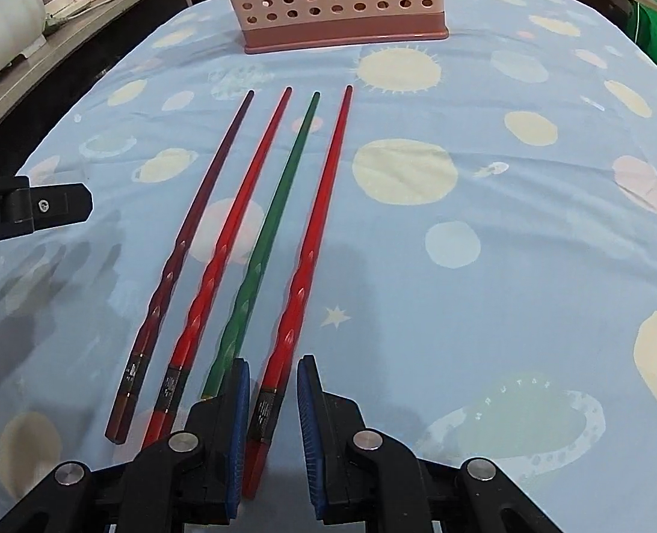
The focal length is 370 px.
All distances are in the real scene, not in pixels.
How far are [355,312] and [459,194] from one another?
7.9 centimetres

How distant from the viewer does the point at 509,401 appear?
117 mm

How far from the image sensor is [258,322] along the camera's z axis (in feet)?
0.483

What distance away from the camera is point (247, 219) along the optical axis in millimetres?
179

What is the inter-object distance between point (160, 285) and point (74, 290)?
0.202ft

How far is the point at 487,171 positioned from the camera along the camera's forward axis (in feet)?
0.581

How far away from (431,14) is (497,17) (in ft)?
0.371

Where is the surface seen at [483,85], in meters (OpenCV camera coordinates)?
(0.111, -0.124, 0.221)

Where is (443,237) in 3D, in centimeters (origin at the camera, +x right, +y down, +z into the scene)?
(5.1, -1.3, 15.9)

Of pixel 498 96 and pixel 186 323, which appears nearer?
pixel 186 323

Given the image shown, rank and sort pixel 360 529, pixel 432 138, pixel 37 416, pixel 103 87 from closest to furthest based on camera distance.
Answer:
pixel 360 529, pixel 37 416, pixel 432 138, pixel 103 87

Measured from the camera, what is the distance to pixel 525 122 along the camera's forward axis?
0.196m

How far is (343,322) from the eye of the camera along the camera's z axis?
0.143 metres

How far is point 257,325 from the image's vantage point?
0.146 metres

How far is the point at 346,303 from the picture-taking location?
14.8 centimetres

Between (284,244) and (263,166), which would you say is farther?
(263,166)

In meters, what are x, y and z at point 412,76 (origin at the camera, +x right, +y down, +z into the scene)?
(0.063, -0.133, 0.235)

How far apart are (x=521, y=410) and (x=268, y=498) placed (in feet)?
0.308

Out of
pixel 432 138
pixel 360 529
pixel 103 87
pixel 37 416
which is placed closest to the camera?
pixel 360 529

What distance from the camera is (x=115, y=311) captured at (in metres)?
0.160

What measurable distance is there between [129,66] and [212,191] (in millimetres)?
307

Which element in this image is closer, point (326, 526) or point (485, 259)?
point (326, 526)
